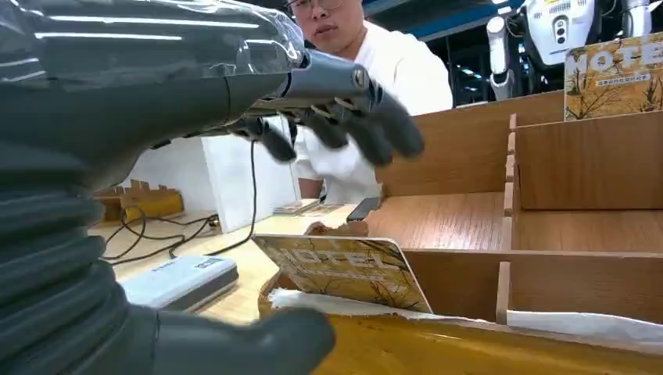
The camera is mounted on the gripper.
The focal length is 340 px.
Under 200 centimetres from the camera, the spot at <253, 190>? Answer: yes
